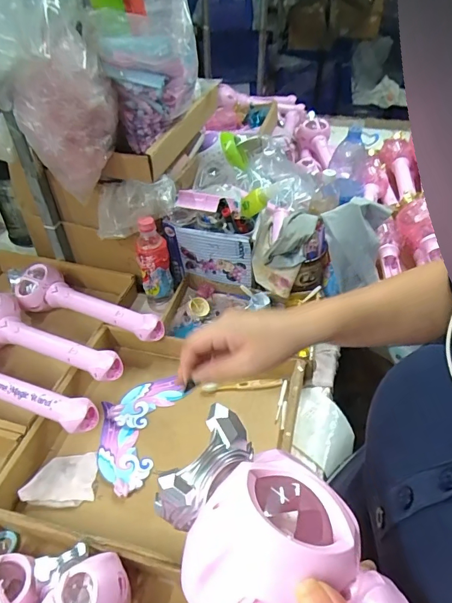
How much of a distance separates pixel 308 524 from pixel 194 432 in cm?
48.0

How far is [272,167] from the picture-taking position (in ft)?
3.378

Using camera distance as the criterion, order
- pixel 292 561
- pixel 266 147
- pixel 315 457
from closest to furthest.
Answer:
pixel 292 561 < pixel 315 457 < pixel 266 147

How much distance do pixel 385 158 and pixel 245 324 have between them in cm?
109.2

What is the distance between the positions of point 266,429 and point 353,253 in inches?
14.71

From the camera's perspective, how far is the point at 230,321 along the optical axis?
38.4 cm

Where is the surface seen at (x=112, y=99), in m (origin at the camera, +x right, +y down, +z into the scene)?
(-0.191, -0.339, 0.690)

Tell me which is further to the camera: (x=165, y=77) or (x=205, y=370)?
(x=165, y=77)

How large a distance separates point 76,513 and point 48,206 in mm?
566

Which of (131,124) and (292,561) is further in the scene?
(131,124)

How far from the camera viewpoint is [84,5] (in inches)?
24.93

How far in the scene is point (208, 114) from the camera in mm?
953

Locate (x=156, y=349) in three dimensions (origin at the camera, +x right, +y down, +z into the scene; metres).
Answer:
(-0.131, 0.090, 0.774)

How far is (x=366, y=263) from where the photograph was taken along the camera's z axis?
0.804 meters

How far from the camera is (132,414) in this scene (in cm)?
67.8

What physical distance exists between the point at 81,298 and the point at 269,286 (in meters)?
0.372

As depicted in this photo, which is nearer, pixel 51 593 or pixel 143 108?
pixel 51 593

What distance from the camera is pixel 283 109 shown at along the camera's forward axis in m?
1.566

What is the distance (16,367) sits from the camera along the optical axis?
2.516 ft

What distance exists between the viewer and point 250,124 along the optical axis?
1.292 metres

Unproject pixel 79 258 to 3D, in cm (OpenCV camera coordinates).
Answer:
(-31.9, -9.3, 89.4)

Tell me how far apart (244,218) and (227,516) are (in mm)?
682

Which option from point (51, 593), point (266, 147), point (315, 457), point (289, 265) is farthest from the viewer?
point (266, 147)
